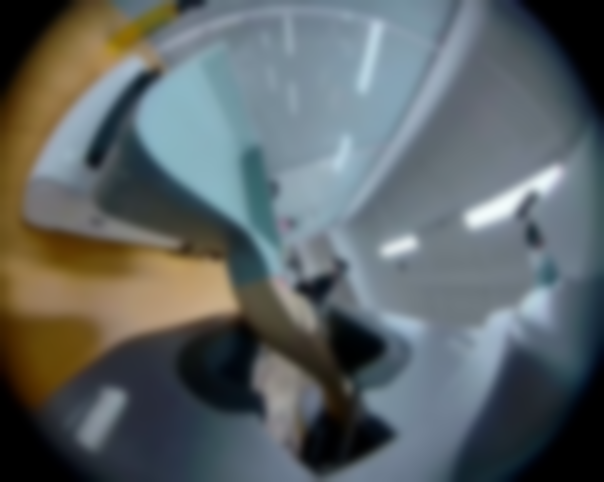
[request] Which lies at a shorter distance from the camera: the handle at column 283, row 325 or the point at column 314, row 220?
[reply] The handle at column 283, row 325, it seems.
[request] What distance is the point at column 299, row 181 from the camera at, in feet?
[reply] About 5 ft.
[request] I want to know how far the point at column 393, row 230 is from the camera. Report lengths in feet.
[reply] The depth is 9 ft.
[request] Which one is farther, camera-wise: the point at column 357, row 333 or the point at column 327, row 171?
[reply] My answer is the point at column 327, row 171.
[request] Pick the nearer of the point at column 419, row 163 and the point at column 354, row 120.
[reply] The point at column 354, row 120 sits closer.
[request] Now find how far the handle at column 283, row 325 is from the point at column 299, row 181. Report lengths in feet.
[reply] Just about 5 ft.
